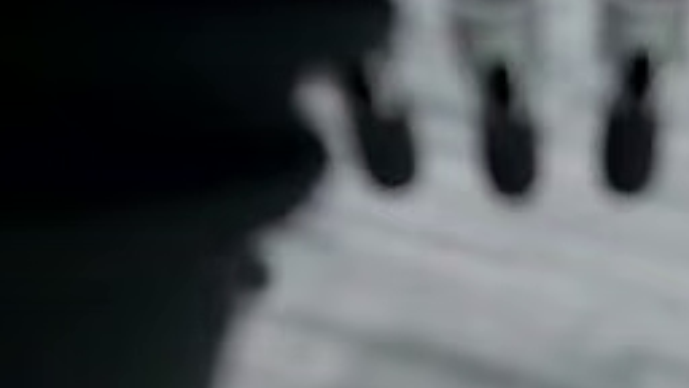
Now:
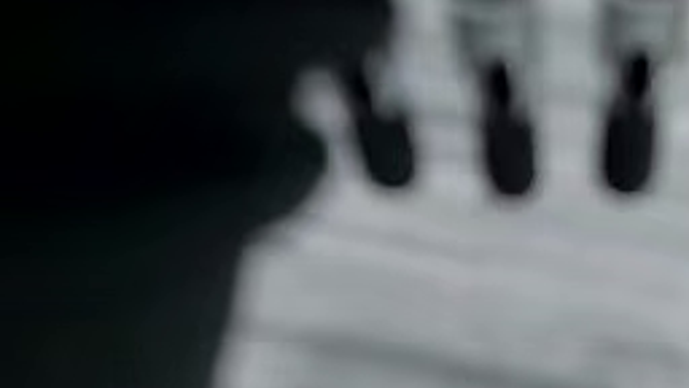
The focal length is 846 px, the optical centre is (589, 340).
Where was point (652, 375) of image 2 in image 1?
[662, 387]
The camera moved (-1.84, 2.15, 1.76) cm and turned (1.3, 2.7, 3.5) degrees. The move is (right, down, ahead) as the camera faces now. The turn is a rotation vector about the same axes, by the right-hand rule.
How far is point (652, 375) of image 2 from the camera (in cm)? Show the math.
Same point in image 1: (662, 387)
Lens distortion: small
Corrected for the turn = (662, 387) rotated by (-1.3, -2.7, -3.5) degrees = (625, 403)
Shift in y = 403 - 375 = 28 px
Pixels from centre = 403 - 340 = 63 px
Depth = (focal length × move down - pixels from centre × move ahead) / shift = (846 × 2.15 - 63 × 1.76) / 28 = (1818.9 - 110.88) / 28 = 1708.02 / 28 = 61.0 cm
